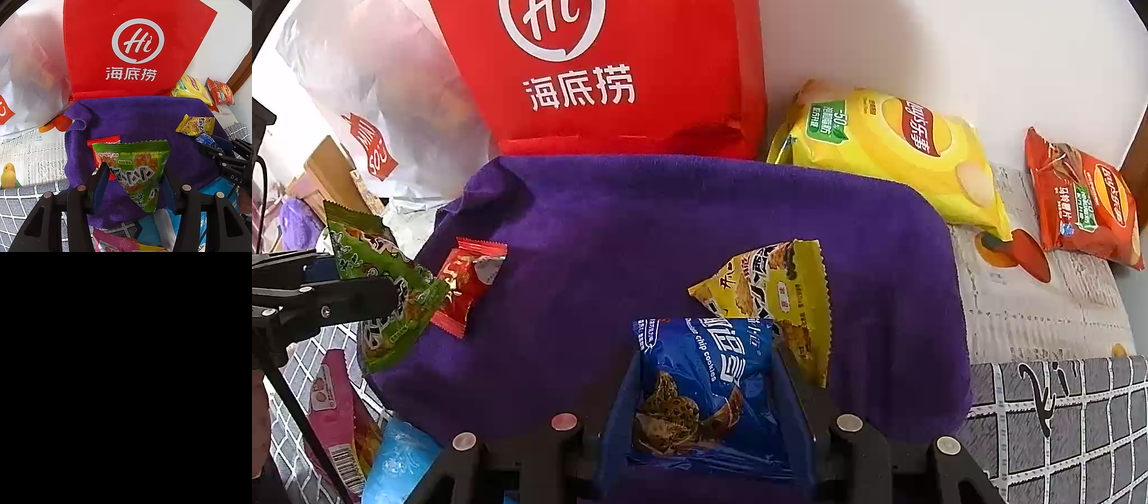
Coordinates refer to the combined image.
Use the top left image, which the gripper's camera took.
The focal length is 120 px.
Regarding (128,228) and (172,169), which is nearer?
(128,228)

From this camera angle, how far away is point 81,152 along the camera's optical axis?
167mm

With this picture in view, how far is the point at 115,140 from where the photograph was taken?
0.638 ft

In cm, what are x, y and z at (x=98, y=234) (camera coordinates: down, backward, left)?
(10.8, -8.0, 3.1)

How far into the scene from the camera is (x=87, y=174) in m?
0.153

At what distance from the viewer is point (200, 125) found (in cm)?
21.9

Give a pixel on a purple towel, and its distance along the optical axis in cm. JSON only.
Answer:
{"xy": [145, 118], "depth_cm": 25.5}

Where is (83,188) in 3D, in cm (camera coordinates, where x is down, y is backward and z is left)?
(4.3, -7.1, 3.0)

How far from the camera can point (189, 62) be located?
0.618 ft

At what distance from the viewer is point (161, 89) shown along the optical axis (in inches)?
9.66

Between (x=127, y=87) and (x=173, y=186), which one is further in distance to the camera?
(x=127, y=87)

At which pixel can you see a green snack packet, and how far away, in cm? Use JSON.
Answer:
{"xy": [136, 167], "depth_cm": 8.9}

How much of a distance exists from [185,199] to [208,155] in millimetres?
147

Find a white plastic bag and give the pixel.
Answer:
[10,77]

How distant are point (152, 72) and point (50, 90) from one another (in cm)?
19.2

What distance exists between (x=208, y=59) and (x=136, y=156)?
45.5 centimetres

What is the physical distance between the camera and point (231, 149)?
174 millimetres

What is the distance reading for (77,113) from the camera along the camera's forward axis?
19.7cm

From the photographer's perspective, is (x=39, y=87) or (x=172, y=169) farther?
(x=172, y=169)

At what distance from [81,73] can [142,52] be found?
0.350 ft

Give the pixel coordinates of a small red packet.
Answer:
(105, 140)
